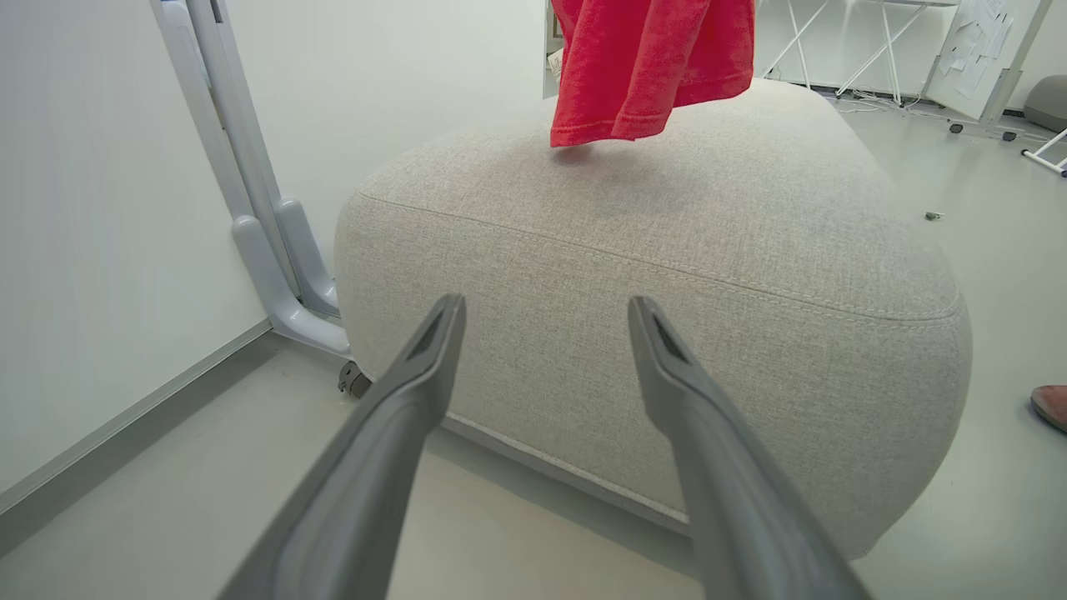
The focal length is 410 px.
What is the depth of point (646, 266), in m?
0.280
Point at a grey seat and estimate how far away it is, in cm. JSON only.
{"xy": [667, 249], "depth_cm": 28.2}
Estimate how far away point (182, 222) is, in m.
0.470
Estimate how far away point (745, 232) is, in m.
0.281
